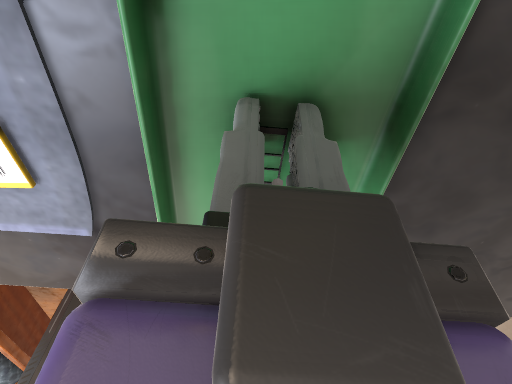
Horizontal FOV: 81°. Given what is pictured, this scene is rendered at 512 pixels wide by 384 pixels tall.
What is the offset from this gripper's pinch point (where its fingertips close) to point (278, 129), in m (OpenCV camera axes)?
(0.002, 0.002, 0.001)

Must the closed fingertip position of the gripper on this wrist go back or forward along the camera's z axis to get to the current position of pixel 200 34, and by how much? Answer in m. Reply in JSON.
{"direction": "back", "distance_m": 0.026}

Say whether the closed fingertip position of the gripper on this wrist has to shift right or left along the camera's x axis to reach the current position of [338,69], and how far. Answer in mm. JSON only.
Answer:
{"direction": "right", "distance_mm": 28}

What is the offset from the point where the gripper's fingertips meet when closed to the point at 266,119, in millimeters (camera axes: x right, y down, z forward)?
(-4, -3, 0)

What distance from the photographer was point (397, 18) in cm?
12.3

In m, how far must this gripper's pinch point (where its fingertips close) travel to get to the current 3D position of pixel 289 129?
0.009

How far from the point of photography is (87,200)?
0.195 m

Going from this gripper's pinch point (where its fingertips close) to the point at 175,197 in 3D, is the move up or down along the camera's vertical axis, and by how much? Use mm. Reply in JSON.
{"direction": "down", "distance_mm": 38}

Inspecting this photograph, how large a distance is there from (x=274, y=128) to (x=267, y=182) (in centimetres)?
3.6

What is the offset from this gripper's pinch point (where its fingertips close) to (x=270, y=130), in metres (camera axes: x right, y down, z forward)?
(-0.002, 0.002, 0.002)

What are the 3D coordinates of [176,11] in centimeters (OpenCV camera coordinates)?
(-3.2, -7.4, 12.3)

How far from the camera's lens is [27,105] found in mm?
152

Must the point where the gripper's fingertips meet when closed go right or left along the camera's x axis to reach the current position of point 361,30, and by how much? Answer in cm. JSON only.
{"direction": "right", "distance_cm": 3.5}

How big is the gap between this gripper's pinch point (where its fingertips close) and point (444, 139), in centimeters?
9.3

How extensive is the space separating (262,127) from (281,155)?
0.80 inches

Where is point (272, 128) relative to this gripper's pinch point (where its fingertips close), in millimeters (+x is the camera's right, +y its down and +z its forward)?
(-1, 2, 1)

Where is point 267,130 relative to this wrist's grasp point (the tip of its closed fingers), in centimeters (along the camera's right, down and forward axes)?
(-0.4, 0.2, 0.2)

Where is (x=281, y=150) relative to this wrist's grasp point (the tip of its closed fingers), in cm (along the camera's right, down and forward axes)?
(0.4, 1.1, 1.3)

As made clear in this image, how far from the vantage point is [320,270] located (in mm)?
45

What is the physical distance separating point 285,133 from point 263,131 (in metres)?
0.012
